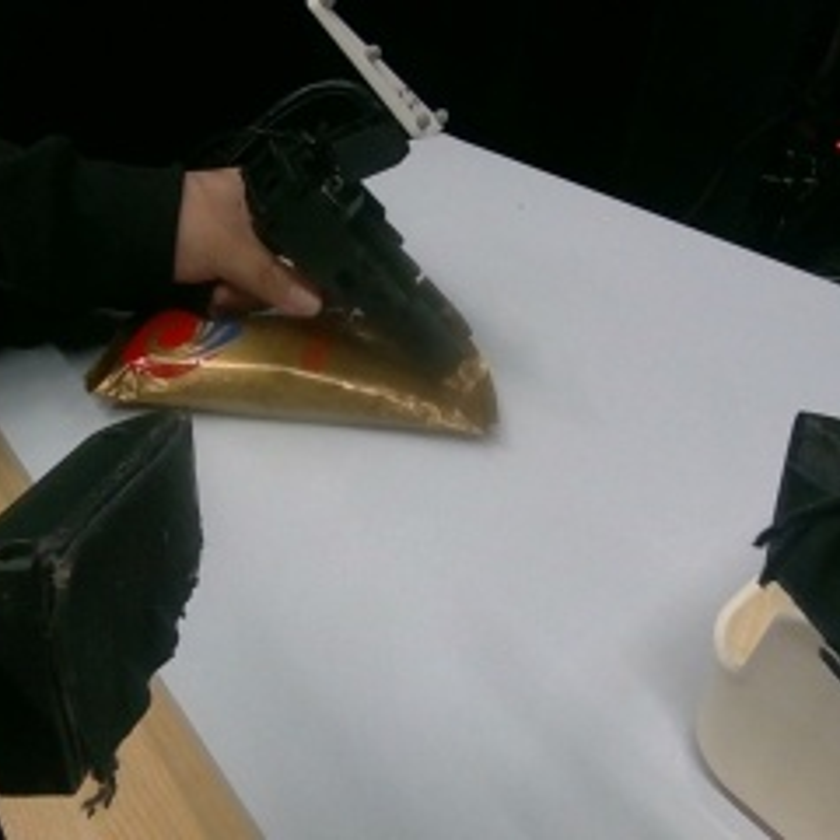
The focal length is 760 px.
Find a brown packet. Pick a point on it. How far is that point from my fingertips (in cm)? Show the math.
Where the fingertips would meet: at (467, 477), depth ~ 11.2 cm
Brown packet: at (257, 365), depth ~ 36.5 cm
Forward = object depth - fingertip depth = 36.5 - 11.2 = 25.3 cm
Right of the fingertips ~ -8.1 cm
Down from the fingertips ~ -3.5 cm
Straight-line distance = sqrt(forward**2 + right**2 + down**2) = sqrt(25.3**2 + (-8.1)**2 + (-3.5)**2) = 26.8 cm
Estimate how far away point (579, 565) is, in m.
0.30
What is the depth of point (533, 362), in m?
0.42
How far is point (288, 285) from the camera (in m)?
0.37
